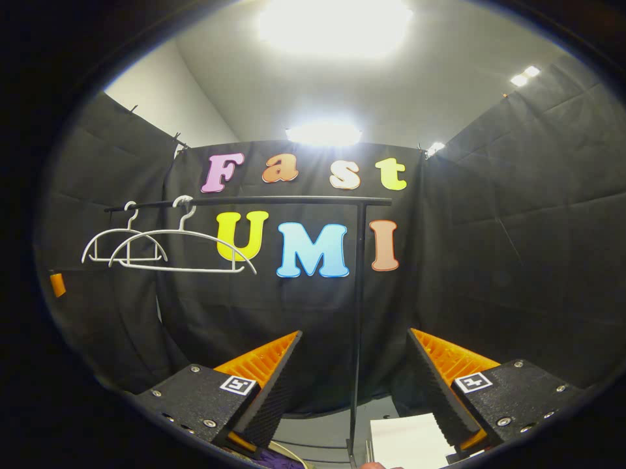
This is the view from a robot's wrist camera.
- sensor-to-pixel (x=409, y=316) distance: 37 inches
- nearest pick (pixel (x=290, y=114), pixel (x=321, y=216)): pixel (x=321, y=216)
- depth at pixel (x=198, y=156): 52 inches
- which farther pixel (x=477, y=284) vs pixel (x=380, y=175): pixel (x=380, y=175)
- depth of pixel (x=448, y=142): 36 inches
